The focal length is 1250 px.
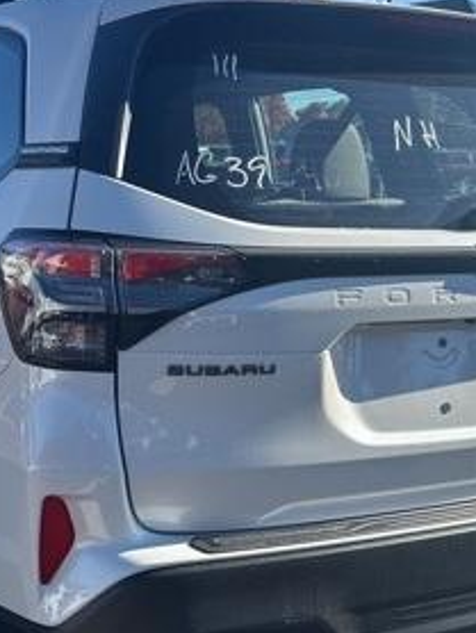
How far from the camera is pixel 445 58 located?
3.23 metres

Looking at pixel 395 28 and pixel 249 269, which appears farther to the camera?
pixel 395 28

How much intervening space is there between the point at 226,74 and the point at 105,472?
958 millimetres

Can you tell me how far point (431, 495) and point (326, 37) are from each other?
1.11m

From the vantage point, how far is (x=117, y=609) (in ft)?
8.31

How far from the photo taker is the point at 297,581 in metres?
2.67

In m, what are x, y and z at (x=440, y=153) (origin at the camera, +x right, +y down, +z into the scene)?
(0.50, -0.40, 3.12)

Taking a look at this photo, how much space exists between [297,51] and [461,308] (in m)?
0.72

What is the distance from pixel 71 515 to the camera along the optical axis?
8.50 ft

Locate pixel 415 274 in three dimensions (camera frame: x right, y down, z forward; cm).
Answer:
(40, -10, 286)

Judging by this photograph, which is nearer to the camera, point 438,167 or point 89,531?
point 89,531

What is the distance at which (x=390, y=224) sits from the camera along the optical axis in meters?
2.89

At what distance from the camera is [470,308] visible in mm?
2944

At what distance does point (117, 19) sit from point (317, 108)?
1.68 ft

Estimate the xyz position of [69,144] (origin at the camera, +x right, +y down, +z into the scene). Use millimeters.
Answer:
(-371, -378, 2759)

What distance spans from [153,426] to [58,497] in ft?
0.82

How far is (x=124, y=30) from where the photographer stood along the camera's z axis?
2.83 m

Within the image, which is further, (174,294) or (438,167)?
(438,167)

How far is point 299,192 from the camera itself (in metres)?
2.84

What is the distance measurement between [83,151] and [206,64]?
365 millimetres

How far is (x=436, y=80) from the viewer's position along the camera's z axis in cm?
321
